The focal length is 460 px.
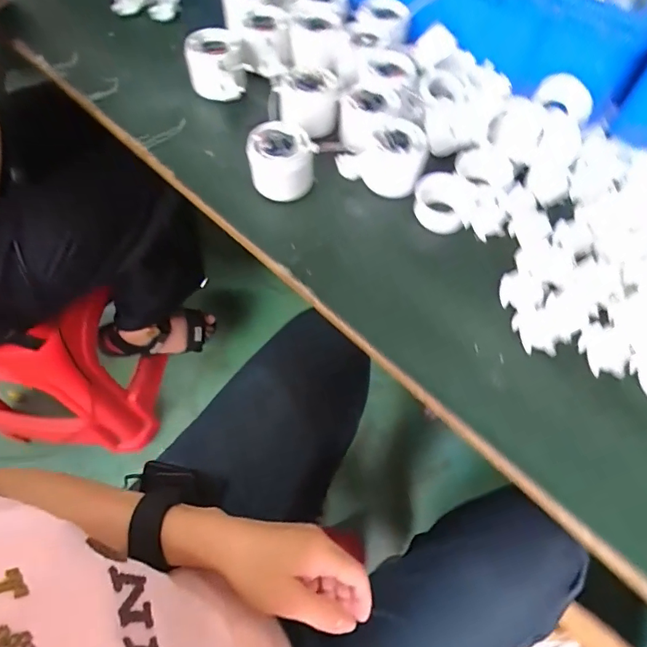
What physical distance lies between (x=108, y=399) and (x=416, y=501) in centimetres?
69.1

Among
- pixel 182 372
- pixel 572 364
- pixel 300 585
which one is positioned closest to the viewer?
pixel 300 585

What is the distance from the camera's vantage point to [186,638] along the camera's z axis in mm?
251

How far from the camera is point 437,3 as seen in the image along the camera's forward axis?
20.93 inches

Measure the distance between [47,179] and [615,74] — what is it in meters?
0.747

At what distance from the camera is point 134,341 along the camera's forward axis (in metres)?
0.914

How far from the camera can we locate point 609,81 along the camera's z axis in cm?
48.0

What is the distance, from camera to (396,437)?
3.539 feet

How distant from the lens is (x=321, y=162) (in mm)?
436

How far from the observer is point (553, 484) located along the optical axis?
365mm

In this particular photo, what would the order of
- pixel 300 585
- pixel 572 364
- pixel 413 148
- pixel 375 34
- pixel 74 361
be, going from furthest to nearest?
1. pixel 74 361
2. pixel 375 34
3. pixel 413 148
4. pixel 572 364
5. pixel 300 585

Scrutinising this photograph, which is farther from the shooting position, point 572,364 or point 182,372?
point 182,372

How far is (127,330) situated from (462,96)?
0.705 metres

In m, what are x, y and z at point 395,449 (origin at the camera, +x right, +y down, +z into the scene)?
(0.166, 0.293, 1.075)

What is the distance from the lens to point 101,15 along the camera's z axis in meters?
0.627

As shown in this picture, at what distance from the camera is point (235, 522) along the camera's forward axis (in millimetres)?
352

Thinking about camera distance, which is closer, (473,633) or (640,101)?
(473,633)

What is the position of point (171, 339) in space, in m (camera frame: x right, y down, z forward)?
(-0.311, 0.032, 0.947)

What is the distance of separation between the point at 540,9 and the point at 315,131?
0.257m

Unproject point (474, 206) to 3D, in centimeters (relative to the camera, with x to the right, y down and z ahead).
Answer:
(14.7, -11.3, 45.0)

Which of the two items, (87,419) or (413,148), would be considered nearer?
(413,148)

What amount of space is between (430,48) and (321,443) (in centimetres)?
50.5

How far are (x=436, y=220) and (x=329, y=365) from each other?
0.233 metres
